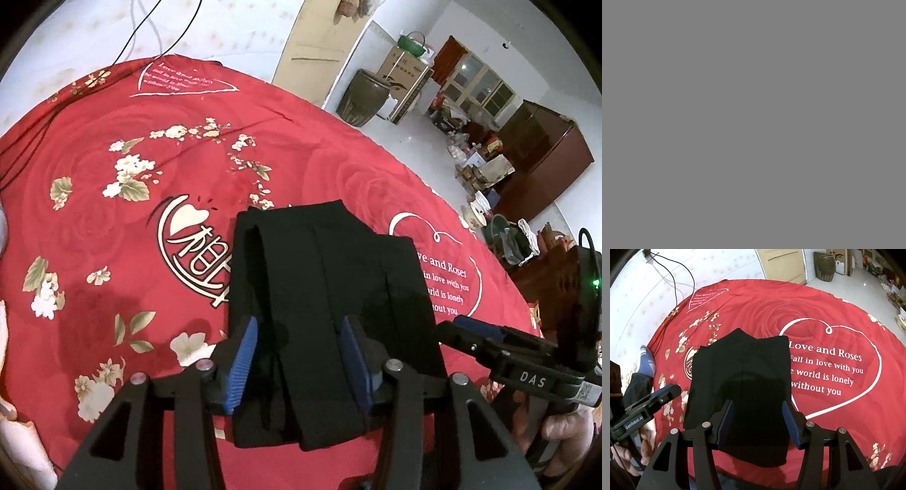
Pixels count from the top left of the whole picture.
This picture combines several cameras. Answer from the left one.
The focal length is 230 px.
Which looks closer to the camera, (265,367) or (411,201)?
(265,367)

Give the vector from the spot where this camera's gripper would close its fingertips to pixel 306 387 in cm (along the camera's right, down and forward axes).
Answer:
(0.7, 5.6, 1.5)

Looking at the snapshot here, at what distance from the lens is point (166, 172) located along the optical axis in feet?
0.714

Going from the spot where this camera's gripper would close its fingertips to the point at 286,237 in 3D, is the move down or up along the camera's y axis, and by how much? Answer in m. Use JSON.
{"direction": "up", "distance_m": 0.054}

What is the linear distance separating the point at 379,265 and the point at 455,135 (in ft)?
14.638

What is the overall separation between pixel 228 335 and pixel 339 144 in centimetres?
34.3

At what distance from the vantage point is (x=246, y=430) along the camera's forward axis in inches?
5.15

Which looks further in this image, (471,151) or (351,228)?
(471,151)

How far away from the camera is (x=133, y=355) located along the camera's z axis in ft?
0.448

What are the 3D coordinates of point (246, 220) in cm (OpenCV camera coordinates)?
(-4.7, -3.6, 21.0)

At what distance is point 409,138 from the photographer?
2251 millimetres

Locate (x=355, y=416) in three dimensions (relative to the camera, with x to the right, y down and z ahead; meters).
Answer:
(0.042, 0.114, 0.136)

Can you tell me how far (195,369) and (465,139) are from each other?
4.438 meters

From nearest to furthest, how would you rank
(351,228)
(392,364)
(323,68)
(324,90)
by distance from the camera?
(392,364)
(351,228)
(323,68)
(324,90)

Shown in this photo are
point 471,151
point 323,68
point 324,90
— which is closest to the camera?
point 323,68

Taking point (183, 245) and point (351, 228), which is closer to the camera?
point (183, 245)

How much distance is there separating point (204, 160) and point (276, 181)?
0.093 metres

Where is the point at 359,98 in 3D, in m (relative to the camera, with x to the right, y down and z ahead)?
(0.524, -1.337, 1.539)

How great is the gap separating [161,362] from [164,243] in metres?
0.104

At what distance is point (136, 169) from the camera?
0.673 ft

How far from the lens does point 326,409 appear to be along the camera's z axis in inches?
5.42

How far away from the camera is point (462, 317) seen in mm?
187

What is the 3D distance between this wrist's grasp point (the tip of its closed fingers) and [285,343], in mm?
41

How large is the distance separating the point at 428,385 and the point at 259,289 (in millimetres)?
144

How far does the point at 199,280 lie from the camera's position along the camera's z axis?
0.185 meters

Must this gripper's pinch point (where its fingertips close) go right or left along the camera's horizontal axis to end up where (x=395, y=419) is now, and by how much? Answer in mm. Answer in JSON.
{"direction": "right", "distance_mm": 28}

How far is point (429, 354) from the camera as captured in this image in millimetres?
192
